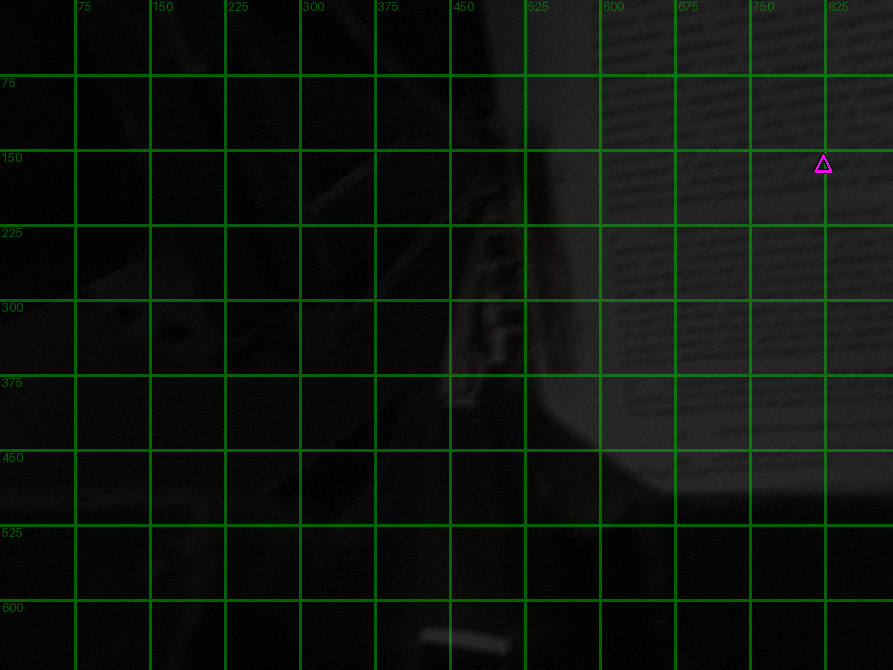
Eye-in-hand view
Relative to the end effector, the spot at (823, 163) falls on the right.
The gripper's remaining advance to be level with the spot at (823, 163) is 5.6cm.
